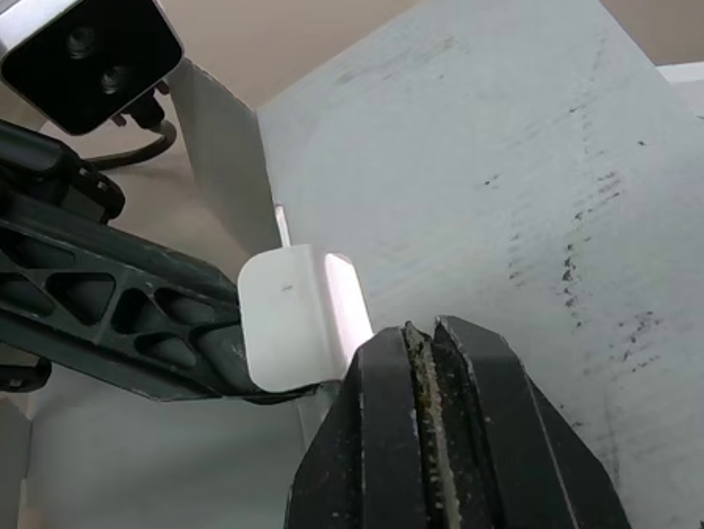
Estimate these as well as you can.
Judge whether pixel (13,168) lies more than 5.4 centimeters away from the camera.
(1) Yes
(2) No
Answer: 1
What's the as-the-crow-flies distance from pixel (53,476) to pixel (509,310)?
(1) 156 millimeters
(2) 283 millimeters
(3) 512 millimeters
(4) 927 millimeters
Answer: 1
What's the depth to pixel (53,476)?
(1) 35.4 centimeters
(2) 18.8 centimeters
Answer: 2
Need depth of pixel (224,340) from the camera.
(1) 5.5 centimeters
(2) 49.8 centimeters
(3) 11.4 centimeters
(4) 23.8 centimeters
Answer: 3
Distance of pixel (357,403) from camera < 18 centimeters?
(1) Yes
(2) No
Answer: 1
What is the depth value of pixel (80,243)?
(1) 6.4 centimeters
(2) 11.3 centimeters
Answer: 2
